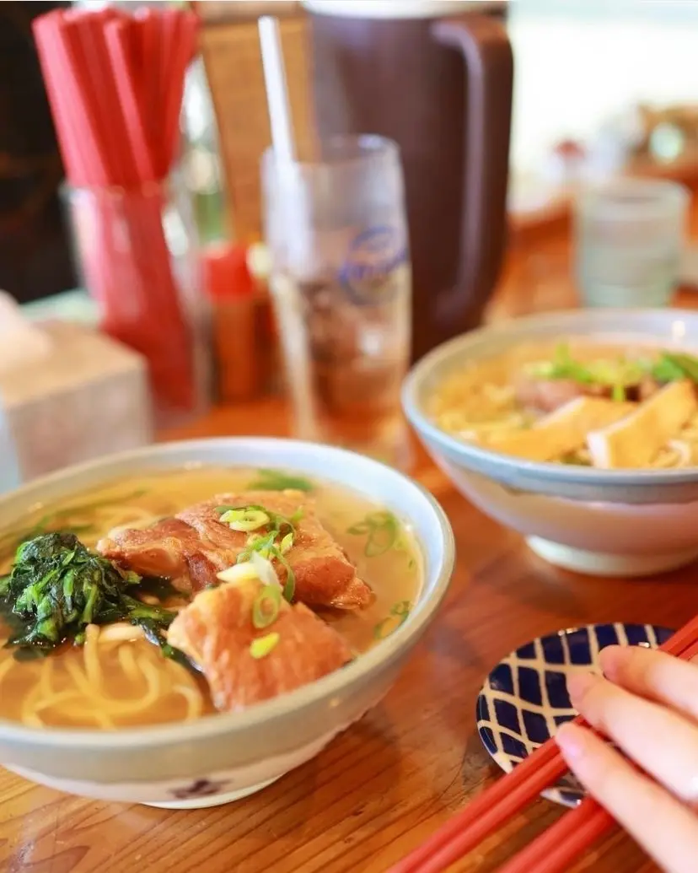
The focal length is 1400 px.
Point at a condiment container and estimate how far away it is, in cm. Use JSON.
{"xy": [234, 323], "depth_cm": 69.9}
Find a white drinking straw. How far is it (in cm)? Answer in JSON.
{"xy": [287, 191], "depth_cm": 63.3}
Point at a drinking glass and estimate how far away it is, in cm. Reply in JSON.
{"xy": [343, 290], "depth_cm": 64.0}
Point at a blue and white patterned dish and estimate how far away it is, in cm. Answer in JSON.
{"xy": [544, 692], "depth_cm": 49.5}
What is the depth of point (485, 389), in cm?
61.7
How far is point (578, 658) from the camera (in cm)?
50.8
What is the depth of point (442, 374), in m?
0.615
